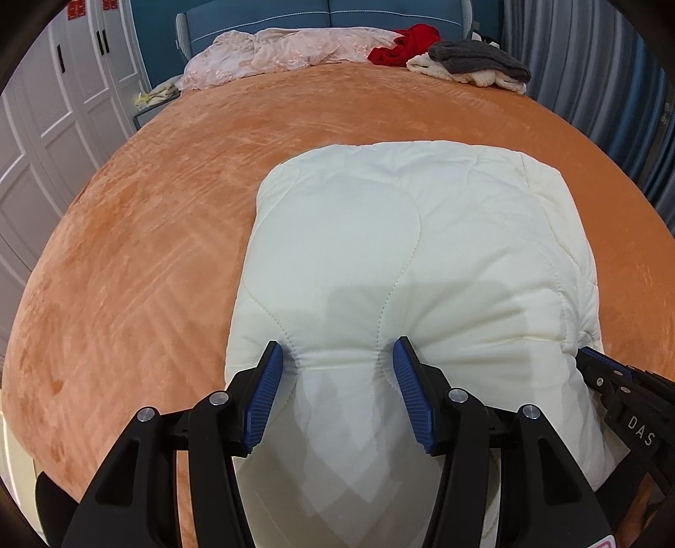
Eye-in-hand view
Is the camera more than 90 millimetres away from pixel (394, 323)?
yep

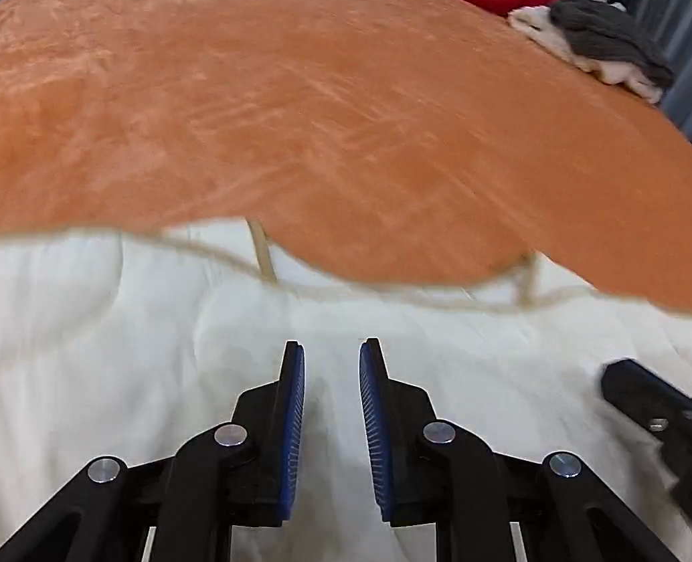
Is the camera more than 130 millimetres away from pixel (122, 281)?
yep

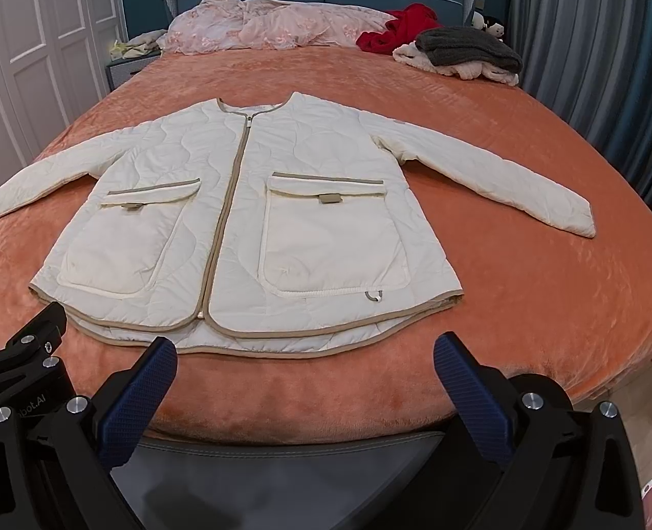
Is the camera more than 200 millimetres away from pixel (369, 127)?
yep

